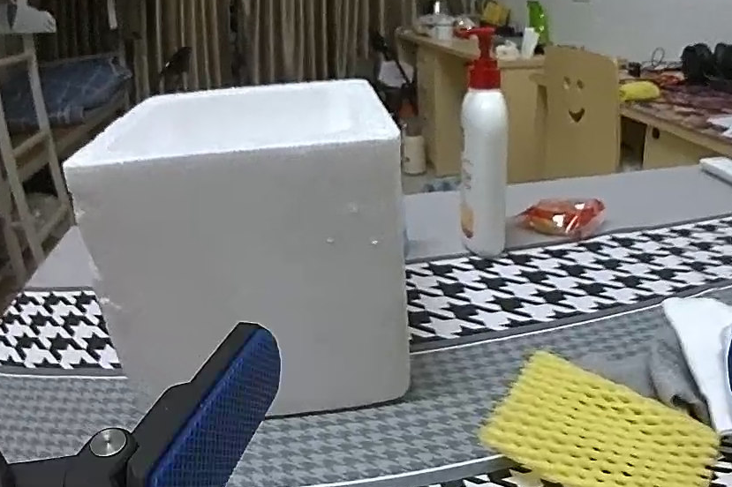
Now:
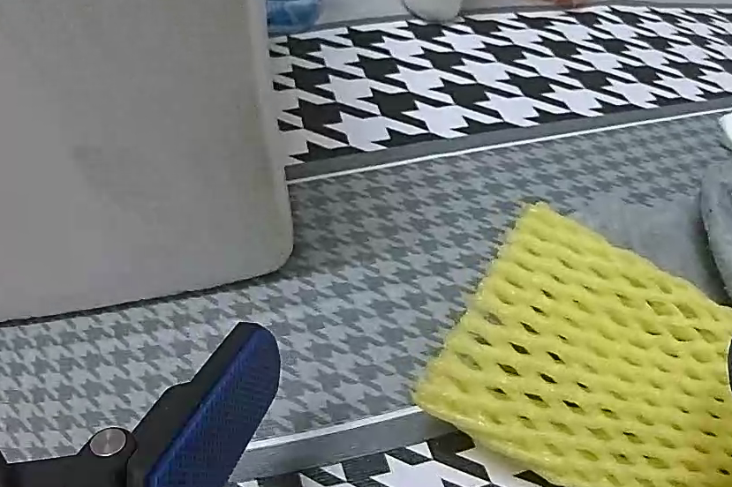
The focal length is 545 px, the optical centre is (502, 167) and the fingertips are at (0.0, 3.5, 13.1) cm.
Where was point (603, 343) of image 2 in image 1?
[577, 415]
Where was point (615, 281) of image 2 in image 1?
[584, 386]
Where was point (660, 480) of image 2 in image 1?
[612, 482]
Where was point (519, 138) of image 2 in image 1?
[542, 328]
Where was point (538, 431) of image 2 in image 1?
[542, 453]
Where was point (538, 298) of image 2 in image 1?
[540, 393]
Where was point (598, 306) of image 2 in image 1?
[573, 397]
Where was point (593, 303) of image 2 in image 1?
[570, 396]
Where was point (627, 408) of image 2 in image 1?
[590, 446]
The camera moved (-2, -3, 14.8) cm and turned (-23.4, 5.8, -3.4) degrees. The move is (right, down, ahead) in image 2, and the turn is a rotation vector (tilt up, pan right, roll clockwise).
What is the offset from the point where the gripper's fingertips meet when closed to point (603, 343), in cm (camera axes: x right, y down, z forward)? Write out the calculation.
Same point in image 1: (577, 415)
Lens distortion: too large to triangulate
Estimated depth ≈ 13.5 cm
Right of the camera ≈ 2.6 cm
Down from the camera ≈ 4.6 cm
Offset = (right, down, depth) - fingertips = (2.6, 4.6, 13.5) - (0.0, 3.5, 13.1) = (2.6, 1.1, 0.4) cm
Between the fingers? maybe
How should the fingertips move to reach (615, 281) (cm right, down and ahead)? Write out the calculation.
Same point in image 1: (584, 386)
Lens distortion: too large to triangulate
Estimated depth ≈ 14.6 cm
Right of the camera ≈ 3.1 cm
Down from the camera ≈ 3.2 cm
Offset = (right, down, depth) - fingertips = (3.1, 3.2, 14.6) - (0.0, 3.5, 13.1) = (3.1, -0.3, 1.5) cm
Between the fingers? no
